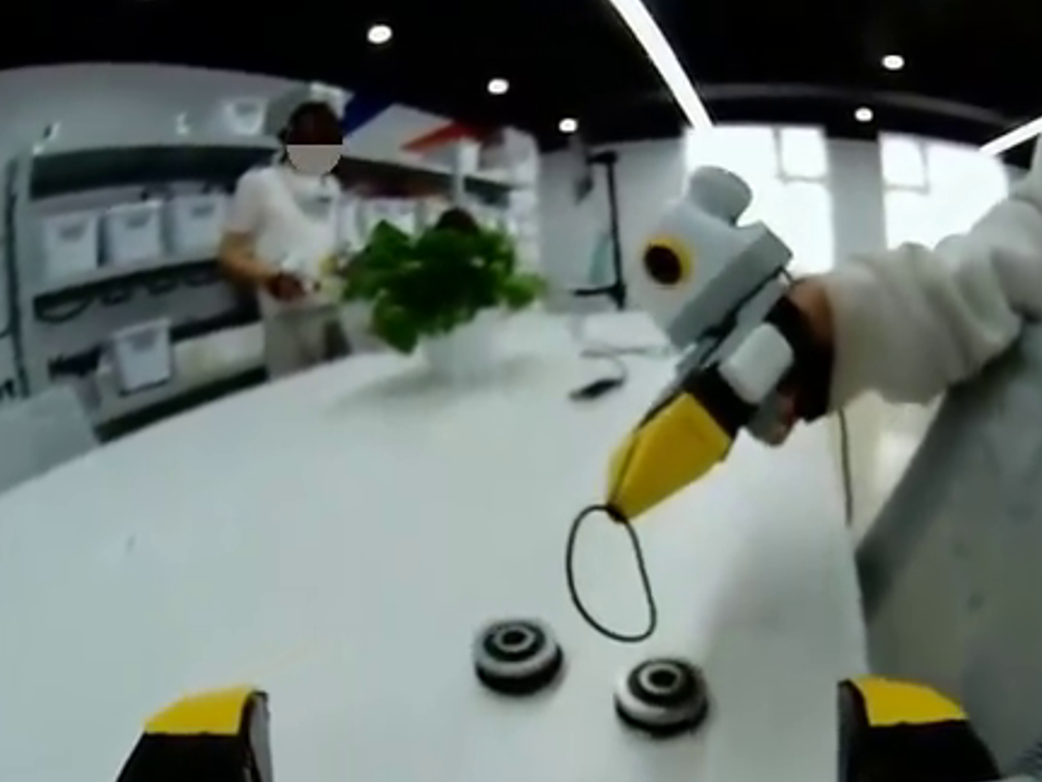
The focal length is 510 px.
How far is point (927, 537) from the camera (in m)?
0.26
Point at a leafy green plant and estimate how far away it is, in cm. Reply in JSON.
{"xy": [425, 283], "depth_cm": 79.8}
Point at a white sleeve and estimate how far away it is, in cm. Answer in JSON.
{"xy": [925, 314], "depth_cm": 23.0}
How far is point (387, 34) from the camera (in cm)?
220.0
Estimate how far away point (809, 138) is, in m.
3.97
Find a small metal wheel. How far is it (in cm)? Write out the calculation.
Location: (517, 657)
Edge pixels: (473, 656), (563, 656)
Span in the image = 563 - 473 = 90 px
Actual span ≈ 4.3 cm
Depth = focal length * actual span / span in the image = 510 * 4.3 / 90 = 24.4 cm
